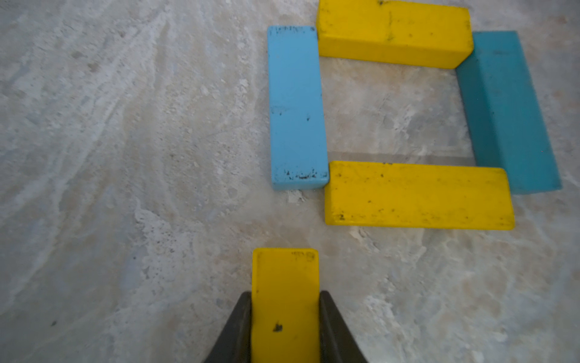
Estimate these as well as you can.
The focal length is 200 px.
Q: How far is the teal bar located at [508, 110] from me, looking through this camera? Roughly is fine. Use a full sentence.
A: In camera coordinates, the teal bar located at [508, 110] has a depth of 11 cm.
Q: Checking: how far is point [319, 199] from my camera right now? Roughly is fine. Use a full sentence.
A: The estimated depth of point [319, 199] from the camera is 11 cm.
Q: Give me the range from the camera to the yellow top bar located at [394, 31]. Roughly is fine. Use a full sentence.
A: The z-distance from the camera to the yellow top bar located at [394, 31] is 12 cm.
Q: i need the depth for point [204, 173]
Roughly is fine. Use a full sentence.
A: The depth of point [204, 173] is 11 cm.
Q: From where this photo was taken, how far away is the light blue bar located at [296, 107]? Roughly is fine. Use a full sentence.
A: Relative to the camera, the light blue bar located at [296, 107] sits at a depth of 11 cm.
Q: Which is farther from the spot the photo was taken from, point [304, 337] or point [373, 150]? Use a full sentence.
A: Between point [304, 337] and point [373, 150], the object deeper in the scene is point [373, 150].
